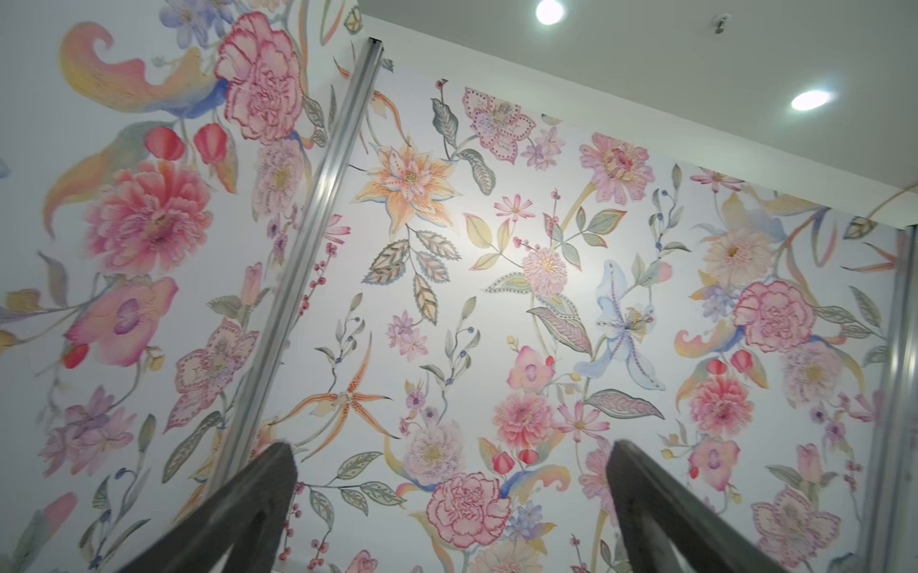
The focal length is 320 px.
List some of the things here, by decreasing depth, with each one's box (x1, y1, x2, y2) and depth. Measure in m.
1. round ceiling light: [791, 90, 832, 111], 1.652 m
2. floral panel: [253, 68, 896, 573], 0.671 m
3. silver metal post: [208, 38, 383, 495], 0.581 m
4. floral panel: [0, 0, 365, 573], 0.330 m

